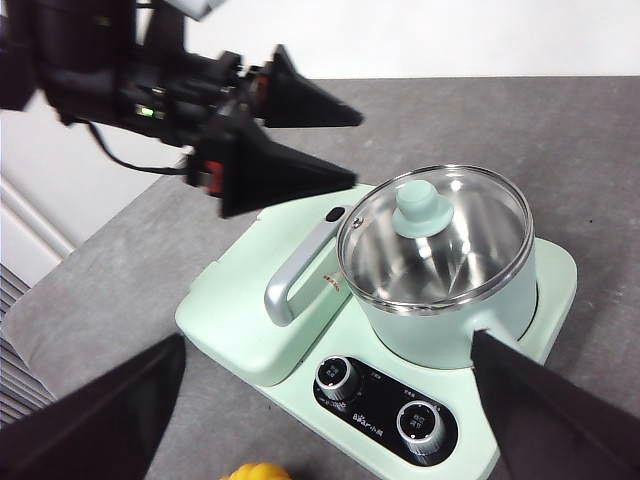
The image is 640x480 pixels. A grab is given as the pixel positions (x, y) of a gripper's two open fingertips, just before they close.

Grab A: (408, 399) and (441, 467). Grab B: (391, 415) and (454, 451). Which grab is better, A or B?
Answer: B

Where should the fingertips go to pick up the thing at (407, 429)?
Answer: [[416, 469], [431, 396]]

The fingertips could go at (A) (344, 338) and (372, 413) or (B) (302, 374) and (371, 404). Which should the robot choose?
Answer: B

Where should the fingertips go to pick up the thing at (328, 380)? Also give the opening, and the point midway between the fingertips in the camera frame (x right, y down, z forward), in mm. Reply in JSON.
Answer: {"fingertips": [[310, 365], [370, 399]], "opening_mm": 69, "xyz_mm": [9, 126, 396]}

